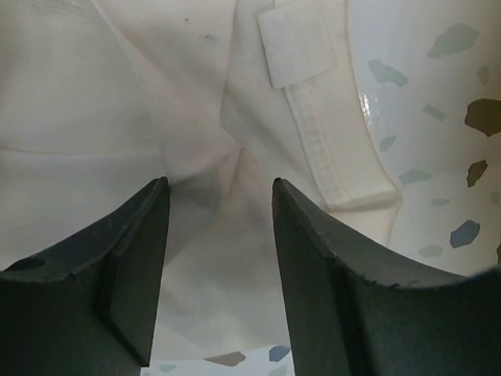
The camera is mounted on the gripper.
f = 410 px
Query: Determine if the cloth at (74, 57) sits right or left of the small label at (294, 33) in the picture.
[A] right [B] left
Result: [B]
Query: Would a 3 centimeters advance along the gripper axis leave the fingertips short of the level of the cloth at (74, 57)?
[A] No [B] Yes
Result: [B]
